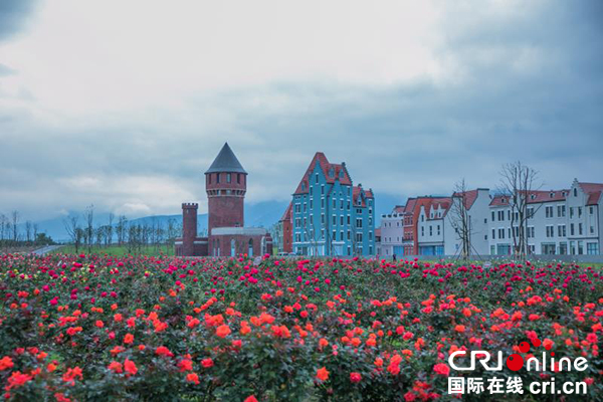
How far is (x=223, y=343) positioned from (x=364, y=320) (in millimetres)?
4553

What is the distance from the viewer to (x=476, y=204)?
79.2 metres

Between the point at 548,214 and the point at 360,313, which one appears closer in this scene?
the point at 360,313

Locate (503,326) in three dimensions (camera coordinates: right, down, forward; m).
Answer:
(2.66, 1.65, 7.59)

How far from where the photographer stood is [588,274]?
1700 cm

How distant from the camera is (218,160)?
247 ft

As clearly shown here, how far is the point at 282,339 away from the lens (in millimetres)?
6117

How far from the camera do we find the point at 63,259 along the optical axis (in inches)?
858

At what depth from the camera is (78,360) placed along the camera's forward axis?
8242mm

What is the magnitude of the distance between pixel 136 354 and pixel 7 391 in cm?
157

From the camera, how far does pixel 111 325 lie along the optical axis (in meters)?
8.35

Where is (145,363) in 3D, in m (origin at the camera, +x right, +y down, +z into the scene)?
(-1.76, 1.83, 6.48)

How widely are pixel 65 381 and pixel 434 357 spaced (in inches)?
157

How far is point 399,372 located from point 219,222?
2729 inches

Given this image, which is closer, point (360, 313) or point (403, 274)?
point (360, 313)

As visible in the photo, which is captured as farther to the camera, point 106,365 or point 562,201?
point 562,201

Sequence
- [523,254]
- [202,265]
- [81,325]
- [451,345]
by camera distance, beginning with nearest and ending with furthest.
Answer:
[451,345] → [81,325] → [202,265] → [523,254]

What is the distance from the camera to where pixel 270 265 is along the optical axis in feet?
56.7

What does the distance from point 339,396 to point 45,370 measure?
3.14 meters

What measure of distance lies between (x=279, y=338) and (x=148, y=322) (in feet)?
9.10

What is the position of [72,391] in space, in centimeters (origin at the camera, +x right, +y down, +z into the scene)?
(-224, 186, 561)

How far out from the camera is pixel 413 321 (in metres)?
9.59

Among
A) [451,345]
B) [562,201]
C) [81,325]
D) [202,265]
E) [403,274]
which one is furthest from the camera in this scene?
[562,201]
